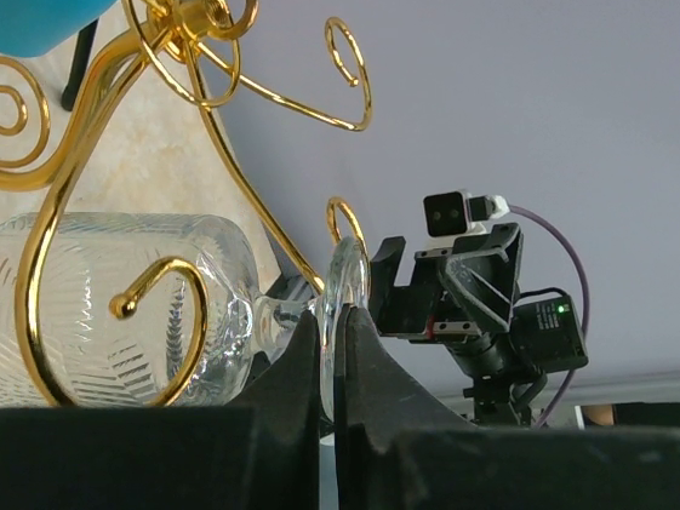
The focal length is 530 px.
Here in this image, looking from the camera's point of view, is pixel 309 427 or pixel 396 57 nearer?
pixel 309 427

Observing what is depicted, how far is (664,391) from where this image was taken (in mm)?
825

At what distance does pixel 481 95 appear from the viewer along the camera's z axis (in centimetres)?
73.5

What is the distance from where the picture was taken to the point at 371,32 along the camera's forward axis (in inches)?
29.11

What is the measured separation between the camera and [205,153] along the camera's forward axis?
732 mm

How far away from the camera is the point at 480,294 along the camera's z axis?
0.386m

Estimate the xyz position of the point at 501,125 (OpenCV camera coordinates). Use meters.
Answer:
(0.230, -0.185, 0.746)

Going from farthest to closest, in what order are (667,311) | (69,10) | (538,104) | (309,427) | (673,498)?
1. (667,311)
2. (538,104)
3. (69,10)
4. (309,427)
5. (673,498)

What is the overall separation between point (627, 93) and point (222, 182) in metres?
0.564

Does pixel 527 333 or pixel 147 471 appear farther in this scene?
pixel 527 333

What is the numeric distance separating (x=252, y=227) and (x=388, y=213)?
22.0cm

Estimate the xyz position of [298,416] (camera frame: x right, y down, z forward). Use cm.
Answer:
(-0.6, 2.3, 7.6)

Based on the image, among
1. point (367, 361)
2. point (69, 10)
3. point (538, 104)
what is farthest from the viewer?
point (538, 104)

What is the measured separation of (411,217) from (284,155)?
23.1 cm

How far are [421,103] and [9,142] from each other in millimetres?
526

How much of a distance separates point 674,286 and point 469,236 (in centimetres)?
49.7

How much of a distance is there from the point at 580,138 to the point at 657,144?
0.098 meters

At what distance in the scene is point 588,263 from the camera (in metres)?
0.797

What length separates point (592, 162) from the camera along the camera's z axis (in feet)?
2.405

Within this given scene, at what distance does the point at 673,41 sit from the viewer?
64.3 centimetres

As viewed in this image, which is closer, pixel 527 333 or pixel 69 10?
pixel 69 10

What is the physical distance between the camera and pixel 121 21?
0.618 meters

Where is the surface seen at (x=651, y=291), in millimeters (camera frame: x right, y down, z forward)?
(471, 55, 788)
